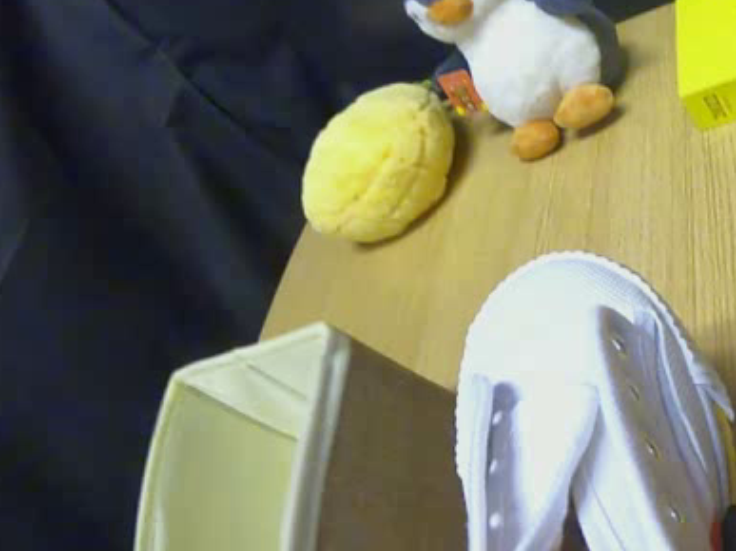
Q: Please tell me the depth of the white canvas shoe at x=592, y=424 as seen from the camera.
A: 0.117 m
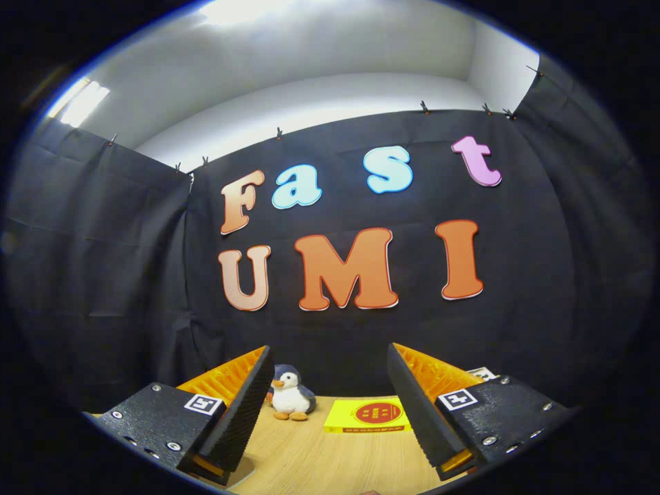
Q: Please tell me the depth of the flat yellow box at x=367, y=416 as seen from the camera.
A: 0.423 m
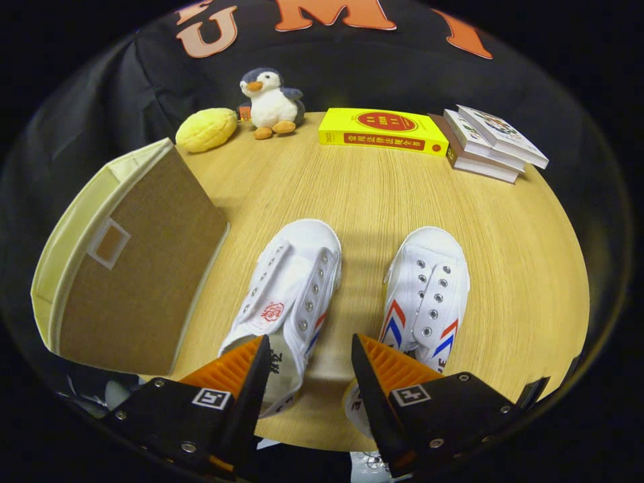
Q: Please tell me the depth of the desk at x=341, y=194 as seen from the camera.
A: 0.322 m
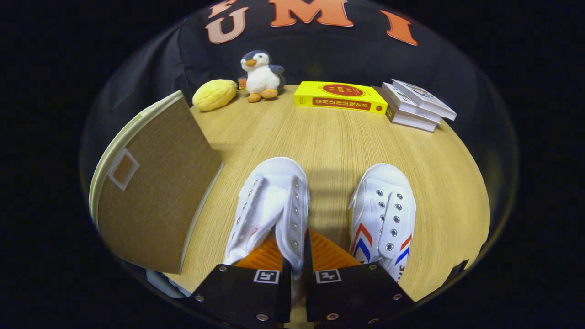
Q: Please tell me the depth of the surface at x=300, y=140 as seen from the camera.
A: 0.284 m
